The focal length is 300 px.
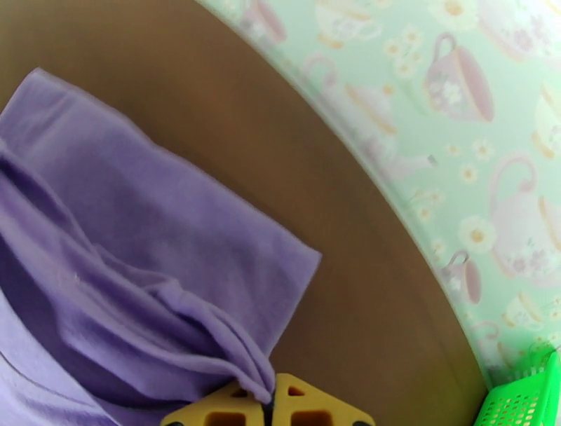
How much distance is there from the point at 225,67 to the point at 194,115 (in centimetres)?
5.2

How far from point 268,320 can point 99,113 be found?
131 mm

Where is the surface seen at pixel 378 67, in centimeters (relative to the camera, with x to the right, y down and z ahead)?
(8.1, -12.9, 19.2)

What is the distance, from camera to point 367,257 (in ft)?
0.631

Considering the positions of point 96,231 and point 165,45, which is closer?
point 96,231

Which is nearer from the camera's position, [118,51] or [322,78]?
[118,51]

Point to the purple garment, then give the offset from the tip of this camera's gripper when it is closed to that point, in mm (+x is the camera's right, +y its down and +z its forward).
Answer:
(140, 281), offset (-55, -30, 17)

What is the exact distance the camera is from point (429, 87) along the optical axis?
174mm

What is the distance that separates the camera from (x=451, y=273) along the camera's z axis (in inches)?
9.94

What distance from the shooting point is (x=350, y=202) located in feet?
0.650

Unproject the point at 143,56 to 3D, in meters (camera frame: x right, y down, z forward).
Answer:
(-0.088, -0.118, 0.156)

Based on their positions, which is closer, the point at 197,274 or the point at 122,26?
the point at 197,274

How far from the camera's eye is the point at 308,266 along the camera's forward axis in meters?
0.156

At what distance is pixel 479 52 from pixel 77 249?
0.252 m

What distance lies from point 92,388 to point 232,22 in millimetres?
276

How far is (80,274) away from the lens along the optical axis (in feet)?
0.301

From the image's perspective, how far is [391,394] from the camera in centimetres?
17.4

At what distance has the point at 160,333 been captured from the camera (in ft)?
0.317
